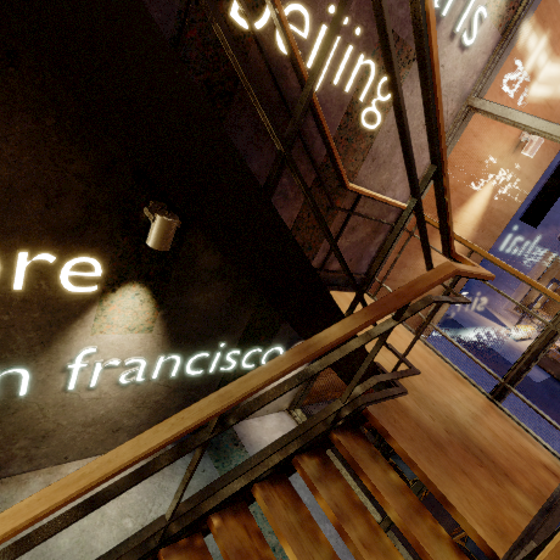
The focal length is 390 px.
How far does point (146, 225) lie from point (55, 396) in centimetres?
169

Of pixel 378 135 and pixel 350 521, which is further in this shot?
pixel 378 135

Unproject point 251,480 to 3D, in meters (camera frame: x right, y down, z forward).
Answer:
(-0.17, 1.23, 2.34)

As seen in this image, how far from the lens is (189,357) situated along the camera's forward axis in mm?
3961

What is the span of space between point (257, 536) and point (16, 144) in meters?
2.59

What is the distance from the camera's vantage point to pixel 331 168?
3.57m

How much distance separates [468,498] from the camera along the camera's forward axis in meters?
2.24

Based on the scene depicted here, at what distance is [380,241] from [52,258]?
11.0 feet

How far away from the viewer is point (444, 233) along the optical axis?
2.56 m

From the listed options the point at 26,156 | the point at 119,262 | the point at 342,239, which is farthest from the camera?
the point at 342,239

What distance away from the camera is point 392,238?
228 cm

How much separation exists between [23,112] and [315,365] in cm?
205

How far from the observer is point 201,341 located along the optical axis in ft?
12.9

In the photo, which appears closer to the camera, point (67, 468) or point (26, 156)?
point (26, 156)

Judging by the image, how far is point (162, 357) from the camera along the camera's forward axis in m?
3.73

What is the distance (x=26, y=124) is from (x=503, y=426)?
404cm

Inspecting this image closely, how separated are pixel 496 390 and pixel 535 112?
12.0 ft

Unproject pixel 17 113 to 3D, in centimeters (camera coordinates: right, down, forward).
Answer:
(-136, -86, 220)

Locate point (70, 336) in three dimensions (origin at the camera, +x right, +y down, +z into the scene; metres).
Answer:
(-1.60, 0.45, 3.11)

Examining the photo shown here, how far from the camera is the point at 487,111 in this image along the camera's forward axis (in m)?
3.85

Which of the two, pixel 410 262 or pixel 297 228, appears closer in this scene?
pixel 297 228

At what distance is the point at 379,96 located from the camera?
3377mm

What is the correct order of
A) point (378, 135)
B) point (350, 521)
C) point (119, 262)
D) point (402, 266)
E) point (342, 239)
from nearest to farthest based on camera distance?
point (350, 521)
point (119, 262)
point (378, 135)
point (342, 239)
point (402, 266)
